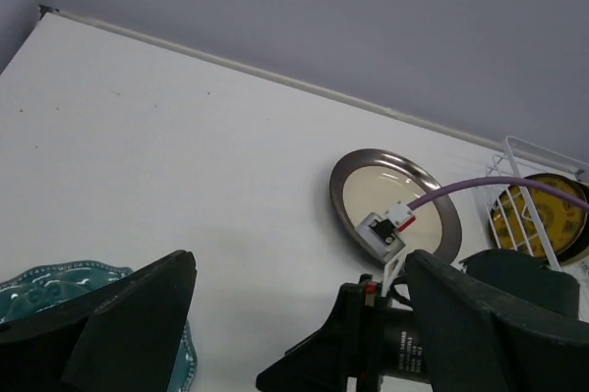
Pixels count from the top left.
sideways offset the plate near <44, 286> vs gripper
Answer:
left: 23.9 cm
How far ahead along the tool axis is the plate near <44, 286> from the TCP?
Answer:
8.7 cm
